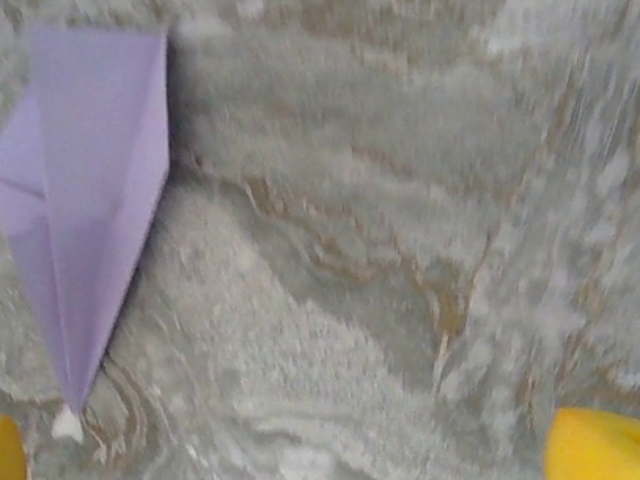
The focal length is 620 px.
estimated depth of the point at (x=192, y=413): 278 millimetres.
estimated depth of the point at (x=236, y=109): 306 millimetres.
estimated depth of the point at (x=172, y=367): 288 millimetres.
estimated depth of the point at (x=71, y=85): 356 millimetres.
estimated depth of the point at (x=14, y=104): 384 millimetres.
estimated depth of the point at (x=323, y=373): 257 millimetres.
